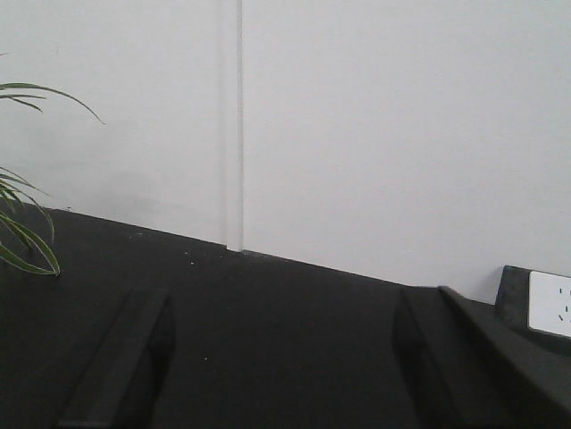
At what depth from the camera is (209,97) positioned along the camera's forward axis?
28.95 inches

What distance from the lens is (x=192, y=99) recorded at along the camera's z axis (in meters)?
0.75

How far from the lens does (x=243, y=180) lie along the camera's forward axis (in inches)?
29.82

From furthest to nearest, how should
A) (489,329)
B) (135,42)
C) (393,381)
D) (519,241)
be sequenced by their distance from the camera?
1. (135,42)
2. (519,241)
3. (393,381)
4. (489,329)

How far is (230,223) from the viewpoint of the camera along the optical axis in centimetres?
78.8

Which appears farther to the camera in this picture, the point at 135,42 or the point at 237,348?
the point at 135,42

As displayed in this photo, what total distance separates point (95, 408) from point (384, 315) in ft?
1.94

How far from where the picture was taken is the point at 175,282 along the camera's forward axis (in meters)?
0.68

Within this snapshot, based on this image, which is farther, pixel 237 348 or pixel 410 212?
pixel 410 212

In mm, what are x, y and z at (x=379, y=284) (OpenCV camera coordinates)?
(150, 136, 701)

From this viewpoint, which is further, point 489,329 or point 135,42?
point 135,42

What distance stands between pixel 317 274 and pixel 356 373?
22.4 cm

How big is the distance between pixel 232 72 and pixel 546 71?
43.8 cm

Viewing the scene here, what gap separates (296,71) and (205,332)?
1.298 ft

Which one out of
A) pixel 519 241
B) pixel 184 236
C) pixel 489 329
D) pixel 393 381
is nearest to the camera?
pixel 489 329

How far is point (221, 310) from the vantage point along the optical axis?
0.62 metres

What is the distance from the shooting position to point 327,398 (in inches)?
18.74

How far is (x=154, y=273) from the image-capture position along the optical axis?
2.320 ft

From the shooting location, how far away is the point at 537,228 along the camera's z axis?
0.61 meters

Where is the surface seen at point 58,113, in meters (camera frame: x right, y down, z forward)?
(-0.443, -0.166, 0.870)

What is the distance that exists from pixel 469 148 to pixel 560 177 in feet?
0.38

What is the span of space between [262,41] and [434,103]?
27.1cm

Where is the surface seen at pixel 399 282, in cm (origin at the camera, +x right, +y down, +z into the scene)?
(18.4, 13.5, 71.2)
